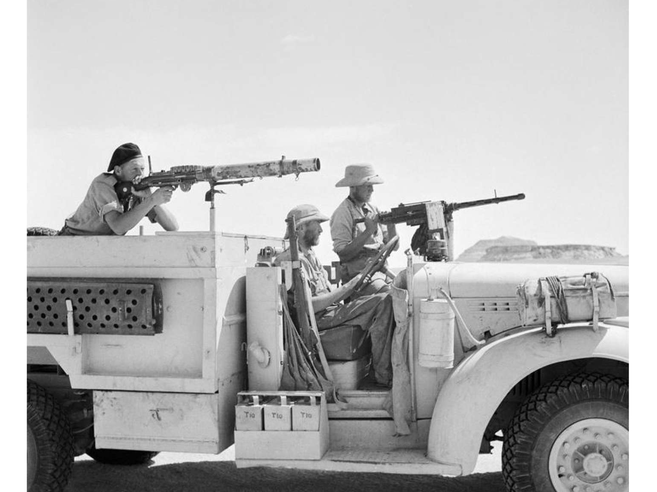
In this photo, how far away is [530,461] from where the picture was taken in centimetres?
410

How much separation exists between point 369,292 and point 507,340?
0.97m

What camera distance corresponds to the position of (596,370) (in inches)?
171

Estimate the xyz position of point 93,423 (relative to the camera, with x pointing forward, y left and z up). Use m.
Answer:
(4.87, 1.45, -1.10)

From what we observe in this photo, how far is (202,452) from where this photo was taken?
4.40 m

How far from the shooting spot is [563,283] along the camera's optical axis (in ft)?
13.9

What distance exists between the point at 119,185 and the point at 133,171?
0.41 feet

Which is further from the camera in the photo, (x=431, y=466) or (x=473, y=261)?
(x=473, y=261)

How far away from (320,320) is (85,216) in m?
1.56

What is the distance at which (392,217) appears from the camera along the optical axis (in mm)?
6456

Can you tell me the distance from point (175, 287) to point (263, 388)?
0.78 meters

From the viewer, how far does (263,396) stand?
4.46 meters

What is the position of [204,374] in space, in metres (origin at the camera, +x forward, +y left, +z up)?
(4.36, 0.68, -0.71)

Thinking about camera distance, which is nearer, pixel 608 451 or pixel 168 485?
pixel 608 451

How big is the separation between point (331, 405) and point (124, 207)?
1.75 meters

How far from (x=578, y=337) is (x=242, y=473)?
253cm

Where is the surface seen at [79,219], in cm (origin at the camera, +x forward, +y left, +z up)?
(479, 151, 16)

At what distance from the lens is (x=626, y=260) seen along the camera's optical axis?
189 inches

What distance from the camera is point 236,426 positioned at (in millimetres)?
4364

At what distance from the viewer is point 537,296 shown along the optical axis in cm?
421
